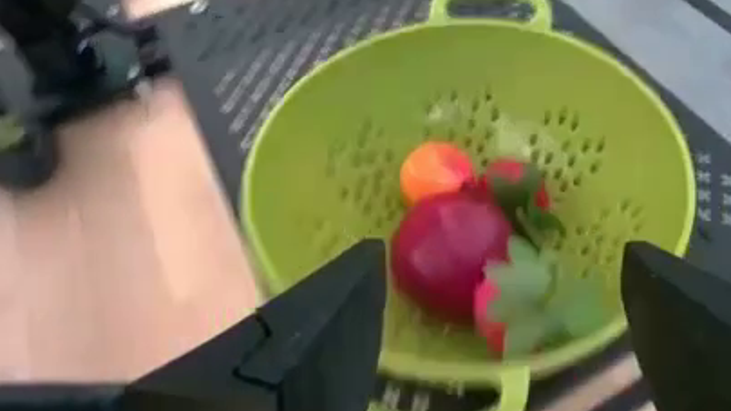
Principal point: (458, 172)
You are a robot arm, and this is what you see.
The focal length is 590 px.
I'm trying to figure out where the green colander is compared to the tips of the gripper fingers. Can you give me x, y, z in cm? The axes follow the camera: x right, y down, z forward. [0.6, -5.5, 15.3]
